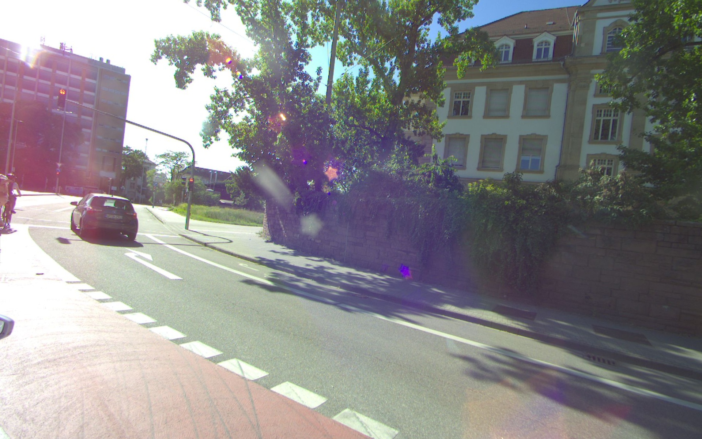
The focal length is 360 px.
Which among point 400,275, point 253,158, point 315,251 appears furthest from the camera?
point 253,158

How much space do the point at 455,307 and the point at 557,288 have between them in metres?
2.93

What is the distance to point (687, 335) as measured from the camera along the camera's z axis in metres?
7.82

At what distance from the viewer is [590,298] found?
8652mm

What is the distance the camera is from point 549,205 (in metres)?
9.26

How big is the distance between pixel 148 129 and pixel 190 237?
7380mm

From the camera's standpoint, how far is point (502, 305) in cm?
901

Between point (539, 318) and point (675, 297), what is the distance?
3.01m

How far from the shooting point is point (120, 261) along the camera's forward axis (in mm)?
8826

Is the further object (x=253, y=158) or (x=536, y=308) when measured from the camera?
(x=253, y=158)

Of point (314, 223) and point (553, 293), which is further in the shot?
point (314, 223)

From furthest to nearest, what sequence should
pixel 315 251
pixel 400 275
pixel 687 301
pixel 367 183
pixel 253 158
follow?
1. pixel 253 158
2. pixel 315 251
3. pixel 367 183
4. pixel 400 275
5. pixel 687 301

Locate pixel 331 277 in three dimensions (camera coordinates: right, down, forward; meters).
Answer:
(-0.60, 1.34, 10.50)

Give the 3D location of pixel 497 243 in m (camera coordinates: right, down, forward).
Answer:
(3.88, 0.37, 9.63)

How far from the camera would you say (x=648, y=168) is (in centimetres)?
1165

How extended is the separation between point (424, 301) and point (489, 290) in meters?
2.59

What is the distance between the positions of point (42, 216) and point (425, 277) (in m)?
19.3

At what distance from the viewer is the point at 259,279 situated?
913 centimetres

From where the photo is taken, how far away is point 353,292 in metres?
9.30

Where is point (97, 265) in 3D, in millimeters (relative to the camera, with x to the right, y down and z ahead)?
(-5606, 770, 7911)

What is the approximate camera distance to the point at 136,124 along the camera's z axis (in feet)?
64.0

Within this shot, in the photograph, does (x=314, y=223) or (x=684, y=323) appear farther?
(x=314, y=223)

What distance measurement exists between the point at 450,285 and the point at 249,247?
926 centimetres
